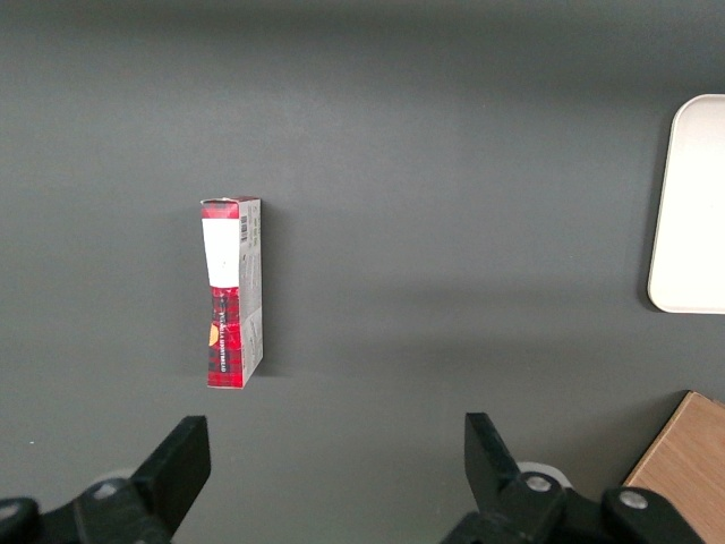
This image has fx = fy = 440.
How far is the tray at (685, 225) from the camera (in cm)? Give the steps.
Physical size ≈ 25.3 cm
Opposite edges: (685, 103), (685, 313)
Size in pixels = 313 − 103 = 210 px
Depth = focal length × physical size ÷ size in pixels = 440 × 25.3 ÷ 210 = 53.0 cm
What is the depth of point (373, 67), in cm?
49.6
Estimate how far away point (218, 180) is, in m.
0.514
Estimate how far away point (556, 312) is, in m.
0.553
